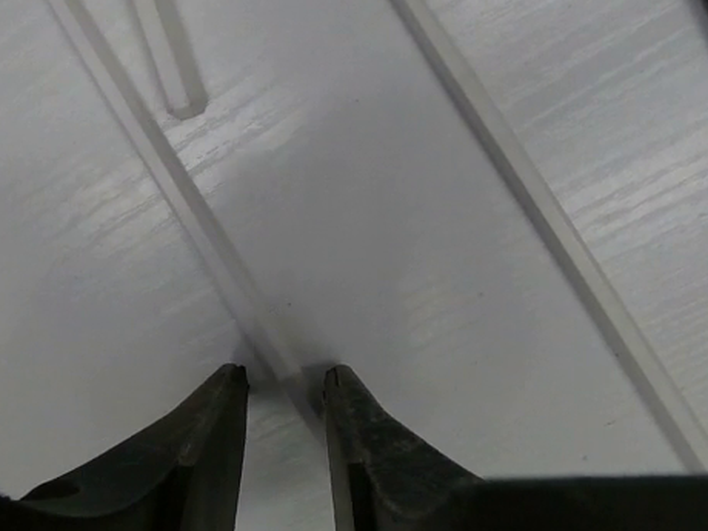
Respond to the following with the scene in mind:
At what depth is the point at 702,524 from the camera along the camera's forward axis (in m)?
0.033

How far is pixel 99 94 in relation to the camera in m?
0.128

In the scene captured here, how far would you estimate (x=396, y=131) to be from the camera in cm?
13.3

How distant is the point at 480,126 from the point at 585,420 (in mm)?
80

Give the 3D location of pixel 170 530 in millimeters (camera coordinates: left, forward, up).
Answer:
(22, 69, -32)

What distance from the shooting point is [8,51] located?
124mm

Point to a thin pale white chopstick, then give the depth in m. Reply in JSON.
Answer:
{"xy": [177, 193], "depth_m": 0.135}

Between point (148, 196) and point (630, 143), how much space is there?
0.350ft

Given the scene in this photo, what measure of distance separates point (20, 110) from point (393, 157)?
0.270 feet

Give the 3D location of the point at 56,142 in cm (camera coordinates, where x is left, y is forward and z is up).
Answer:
(6.6, 13.0, 2.7)

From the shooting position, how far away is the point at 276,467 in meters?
0.157

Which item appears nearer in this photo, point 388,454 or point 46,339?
point 388,454

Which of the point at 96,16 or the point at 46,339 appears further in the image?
the point at 46,339

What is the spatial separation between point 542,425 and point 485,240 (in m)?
0.052

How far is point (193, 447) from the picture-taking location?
0.087 m

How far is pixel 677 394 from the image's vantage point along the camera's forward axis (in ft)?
0.507

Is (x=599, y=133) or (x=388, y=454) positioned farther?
(x=599, y=133)

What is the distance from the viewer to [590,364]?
15.1cm
